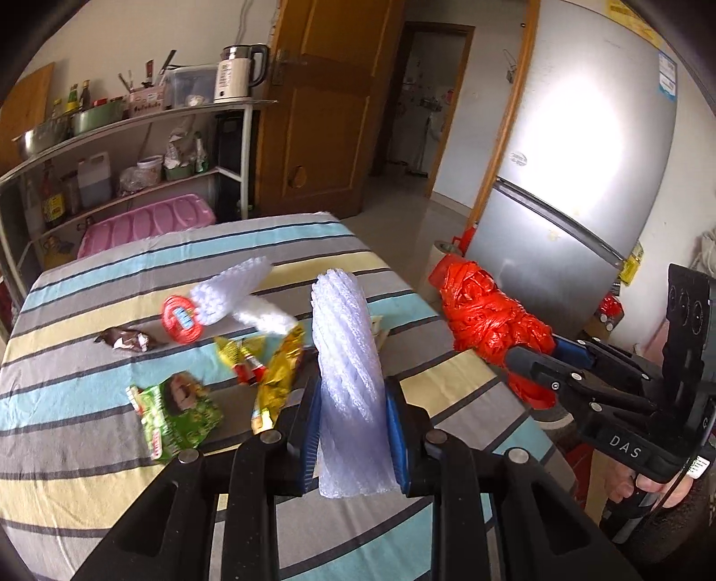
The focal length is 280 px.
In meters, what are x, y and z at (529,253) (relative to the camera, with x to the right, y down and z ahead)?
(0.518, -0.177, 0.688)

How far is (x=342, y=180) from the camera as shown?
1.479 m

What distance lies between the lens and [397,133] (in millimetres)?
2795

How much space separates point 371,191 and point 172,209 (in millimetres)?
1810

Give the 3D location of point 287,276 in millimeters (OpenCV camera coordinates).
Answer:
(-82, -44, 324)

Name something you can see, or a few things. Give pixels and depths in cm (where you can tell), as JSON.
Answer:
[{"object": "pink tray", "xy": [148, 224], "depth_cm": 72.4}, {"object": "red ring-shaped wrapper", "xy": [181, 318]}, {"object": "wooden door", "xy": [322, 103], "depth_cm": 103.9}, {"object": "brown wrapper", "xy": [128, 340], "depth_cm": 19.1}, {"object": "kettle", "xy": [237, 74]}, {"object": "yellow wrapper", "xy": [278, 380], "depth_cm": 17.3}]

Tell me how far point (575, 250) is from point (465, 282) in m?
0.705

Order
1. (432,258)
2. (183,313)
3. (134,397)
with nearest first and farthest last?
(134,397) < (183,313) < (432,258)

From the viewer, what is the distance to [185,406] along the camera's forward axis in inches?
6.20

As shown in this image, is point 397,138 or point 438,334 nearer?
point 438,334

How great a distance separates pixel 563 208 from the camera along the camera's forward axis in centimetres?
56.2

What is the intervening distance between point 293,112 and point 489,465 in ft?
4.441

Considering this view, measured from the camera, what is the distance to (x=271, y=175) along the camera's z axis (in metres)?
1.128

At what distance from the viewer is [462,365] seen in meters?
0.266

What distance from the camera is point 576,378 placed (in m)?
0.106

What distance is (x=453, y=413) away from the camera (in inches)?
8.70

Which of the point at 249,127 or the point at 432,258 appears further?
the point at 432,258

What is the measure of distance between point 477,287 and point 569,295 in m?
0.735
